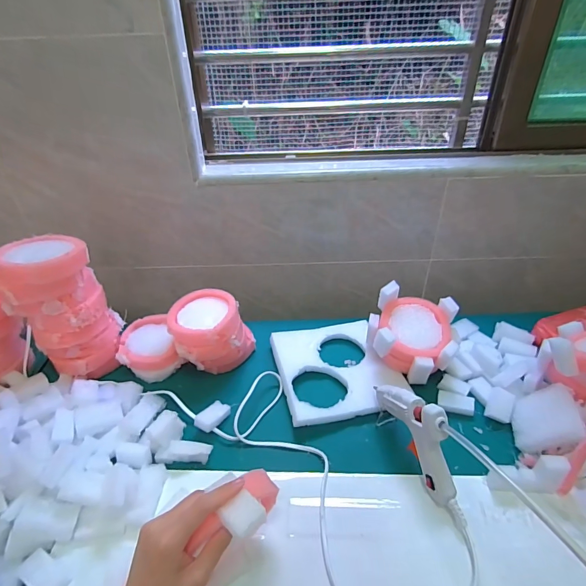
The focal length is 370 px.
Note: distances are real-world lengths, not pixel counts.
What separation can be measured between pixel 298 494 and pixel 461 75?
0.748 meters

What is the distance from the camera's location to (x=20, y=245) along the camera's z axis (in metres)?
0.490

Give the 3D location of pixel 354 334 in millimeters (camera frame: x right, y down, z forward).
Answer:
(105, 71, 637)

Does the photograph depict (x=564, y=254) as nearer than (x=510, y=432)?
No

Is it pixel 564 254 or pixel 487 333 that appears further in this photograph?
pixel 564 254

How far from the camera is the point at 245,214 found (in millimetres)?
720

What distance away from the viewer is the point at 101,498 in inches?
16.33

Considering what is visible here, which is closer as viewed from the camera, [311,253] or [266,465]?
[266,465]

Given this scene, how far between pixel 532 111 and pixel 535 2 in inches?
6.98

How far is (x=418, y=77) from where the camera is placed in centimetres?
70.9

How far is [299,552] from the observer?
0.381 metres

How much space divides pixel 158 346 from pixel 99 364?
0.303ft

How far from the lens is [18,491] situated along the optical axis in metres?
0.406

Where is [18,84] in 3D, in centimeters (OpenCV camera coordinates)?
(-43.0, -32.7, 58.4)

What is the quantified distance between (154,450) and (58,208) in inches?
20.27

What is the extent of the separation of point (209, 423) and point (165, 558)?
0.210 m

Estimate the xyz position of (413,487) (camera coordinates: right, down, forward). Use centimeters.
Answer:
(14.1, 22.6, 43.4)

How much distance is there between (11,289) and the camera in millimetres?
455

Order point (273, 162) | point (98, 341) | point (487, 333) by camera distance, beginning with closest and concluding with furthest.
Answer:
point (98, 341), point (487, 333), point (273, 162)

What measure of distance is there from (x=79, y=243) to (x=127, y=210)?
8.92 inches

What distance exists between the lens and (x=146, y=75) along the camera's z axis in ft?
1.878

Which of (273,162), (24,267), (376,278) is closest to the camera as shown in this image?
(24,267)

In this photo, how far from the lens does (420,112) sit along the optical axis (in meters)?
0.744
